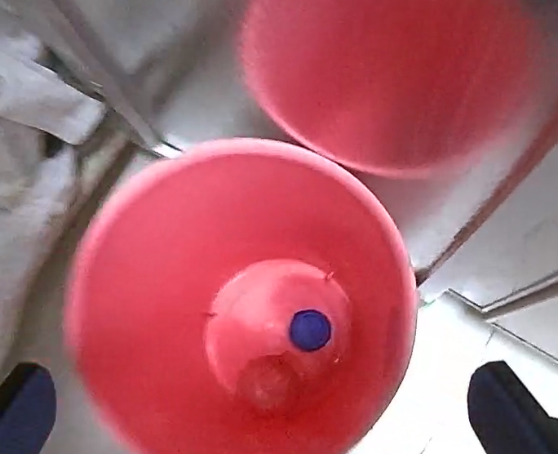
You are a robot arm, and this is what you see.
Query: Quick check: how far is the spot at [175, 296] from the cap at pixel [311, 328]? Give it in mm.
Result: 130 millimeters
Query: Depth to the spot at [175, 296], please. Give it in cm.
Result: 40.0 centimeters
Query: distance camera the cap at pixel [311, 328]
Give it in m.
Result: 0.450 meters
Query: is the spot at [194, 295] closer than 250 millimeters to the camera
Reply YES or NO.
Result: NO
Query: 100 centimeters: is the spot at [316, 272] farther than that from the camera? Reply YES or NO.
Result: NO
